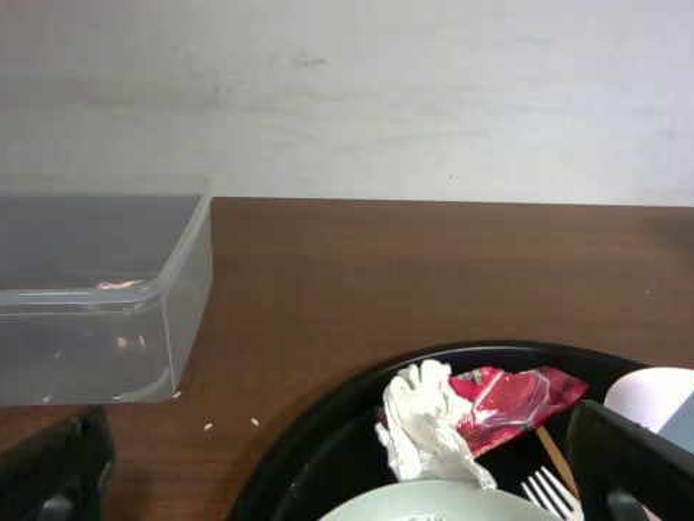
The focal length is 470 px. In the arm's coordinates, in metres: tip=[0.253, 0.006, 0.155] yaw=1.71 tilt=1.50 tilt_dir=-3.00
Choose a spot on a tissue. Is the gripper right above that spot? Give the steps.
Tissue: pixel (427, 420)
Spot straight below the gripper: below the picture
Gap right in the picture ≈ 0.053 m
Gap up in the picture ≈ 0.126 m
Picture right, in the arm's axes = (cos(yaw), sin(yaw)) = (cos(1.71), sin(1.71)) = (-0.139, 0.990)
Picture up, in the arm's axes = (-sin(yaw), cos(yaw)) = (-0.990, -0.139)
Move = gap right × picture right + gap up × picture up = 0.053 × (-0.139, 0.990) + 0.126 × (-0.990, -0.139) = (-0.132, 0.035) m
Goal = tip + move = (0.253, 0.006) + (-0.132, 0.035) = (0.121, 0.041) m
Length of the move = √((-0.132)² + 0.035²) = 0.137 m
Lined up (within 0.02 m)? 0.137 ≥ 0.02, so no
